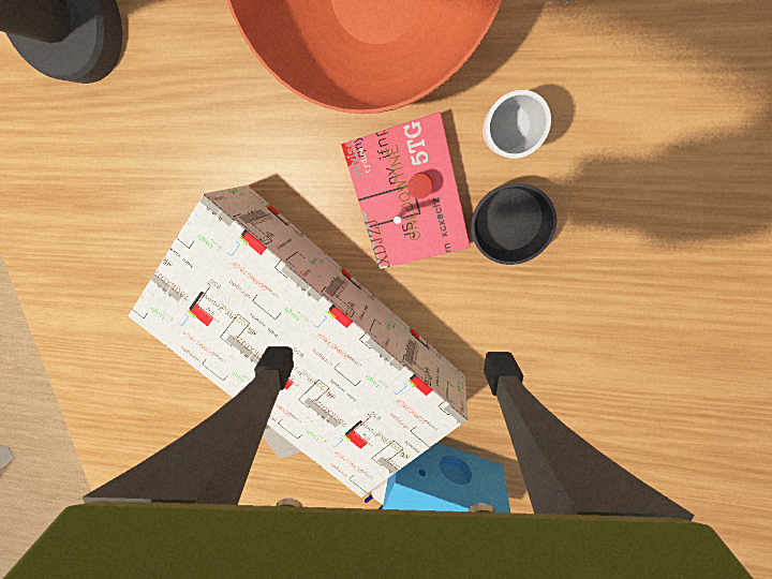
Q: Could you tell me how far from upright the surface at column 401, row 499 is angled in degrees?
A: Approx. 90°.
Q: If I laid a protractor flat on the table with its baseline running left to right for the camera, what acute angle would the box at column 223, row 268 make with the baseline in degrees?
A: Approx. 41°.
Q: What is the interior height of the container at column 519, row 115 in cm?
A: Approx. 4.2 centimetres.
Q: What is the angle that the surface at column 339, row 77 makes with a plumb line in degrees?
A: Approx. 48°.
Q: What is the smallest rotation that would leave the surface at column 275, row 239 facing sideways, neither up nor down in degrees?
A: Approx. 0°.
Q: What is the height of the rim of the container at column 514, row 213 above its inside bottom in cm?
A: Approx. 2.1 centimetres.
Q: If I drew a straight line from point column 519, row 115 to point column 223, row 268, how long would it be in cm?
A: Approx. 24.2 centimetres.
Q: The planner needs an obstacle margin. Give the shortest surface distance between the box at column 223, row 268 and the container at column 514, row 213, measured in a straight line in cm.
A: Approx. 9.6 centimetres.
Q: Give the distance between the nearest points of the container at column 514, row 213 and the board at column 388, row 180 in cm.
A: Approx. 0.4 centimetres.
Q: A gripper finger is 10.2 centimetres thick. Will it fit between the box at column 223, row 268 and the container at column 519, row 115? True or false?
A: True.
